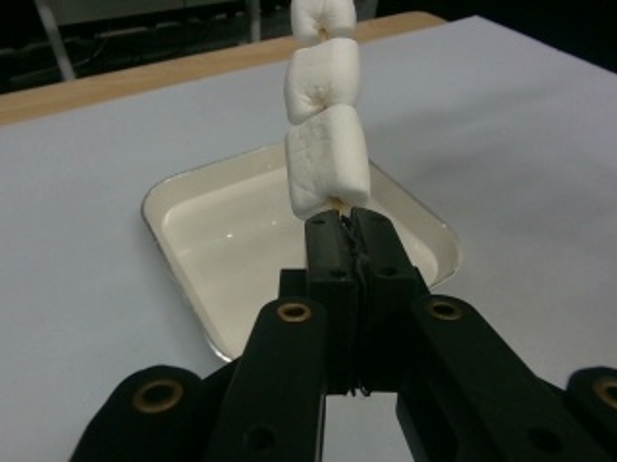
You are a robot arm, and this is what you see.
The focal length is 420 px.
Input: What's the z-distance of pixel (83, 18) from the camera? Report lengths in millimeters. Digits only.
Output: 1478
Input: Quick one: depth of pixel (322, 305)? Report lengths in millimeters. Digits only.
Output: 78
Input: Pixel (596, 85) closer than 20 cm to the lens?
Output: No.
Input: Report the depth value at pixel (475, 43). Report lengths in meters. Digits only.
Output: 0.495
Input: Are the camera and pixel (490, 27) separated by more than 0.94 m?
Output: No.
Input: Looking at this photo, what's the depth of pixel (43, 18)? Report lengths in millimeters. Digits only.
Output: 1361
